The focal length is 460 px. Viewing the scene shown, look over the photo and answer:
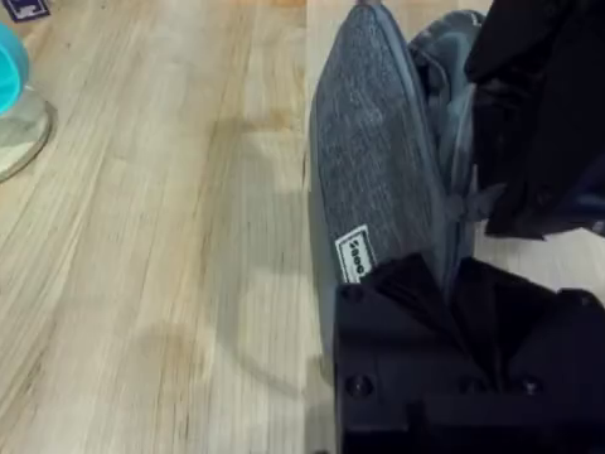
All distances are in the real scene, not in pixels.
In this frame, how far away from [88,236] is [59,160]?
6.8cm

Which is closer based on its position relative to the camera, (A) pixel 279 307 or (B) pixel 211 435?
(B) pixel 211 435

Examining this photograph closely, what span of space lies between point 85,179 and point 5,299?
0.290ft

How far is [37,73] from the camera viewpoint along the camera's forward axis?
368 mm

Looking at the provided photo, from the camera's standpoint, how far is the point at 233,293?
270mm

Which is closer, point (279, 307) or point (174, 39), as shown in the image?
point (279, 307)

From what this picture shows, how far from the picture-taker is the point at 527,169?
0.139 metres

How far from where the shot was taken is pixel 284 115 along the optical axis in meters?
0.343

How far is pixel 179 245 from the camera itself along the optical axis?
0.942 ft

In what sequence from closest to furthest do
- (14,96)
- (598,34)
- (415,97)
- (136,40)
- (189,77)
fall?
(598,34) < (415,97) < (14,96) < (189,77) < (136,40)

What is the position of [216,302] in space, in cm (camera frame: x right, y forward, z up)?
(-4.9, 26.7, -4.3)

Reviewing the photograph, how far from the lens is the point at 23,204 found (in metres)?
0.304

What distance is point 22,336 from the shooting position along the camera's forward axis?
259mm

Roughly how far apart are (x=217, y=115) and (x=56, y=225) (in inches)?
5.16

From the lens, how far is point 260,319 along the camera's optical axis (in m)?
0.261

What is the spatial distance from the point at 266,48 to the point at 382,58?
6.55 inches

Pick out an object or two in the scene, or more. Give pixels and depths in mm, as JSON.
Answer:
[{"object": "small white label", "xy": [357, 256], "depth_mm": 227}]

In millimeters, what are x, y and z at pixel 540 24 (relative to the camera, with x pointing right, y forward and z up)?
(73, 137, 62)
